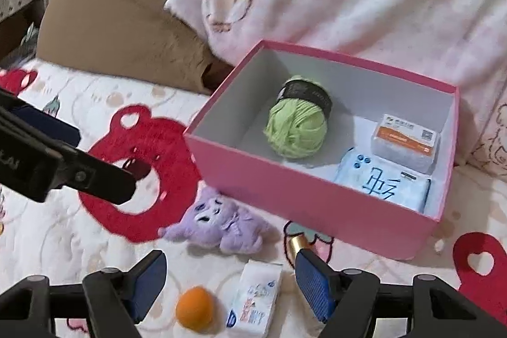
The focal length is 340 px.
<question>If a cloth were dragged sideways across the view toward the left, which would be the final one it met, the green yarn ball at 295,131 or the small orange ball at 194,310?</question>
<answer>The small orange ball</answer>
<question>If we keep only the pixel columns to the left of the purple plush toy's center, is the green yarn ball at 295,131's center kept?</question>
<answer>No</answer>
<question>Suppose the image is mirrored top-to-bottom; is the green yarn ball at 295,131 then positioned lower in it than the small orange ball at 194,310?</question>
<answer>Yes</answer>
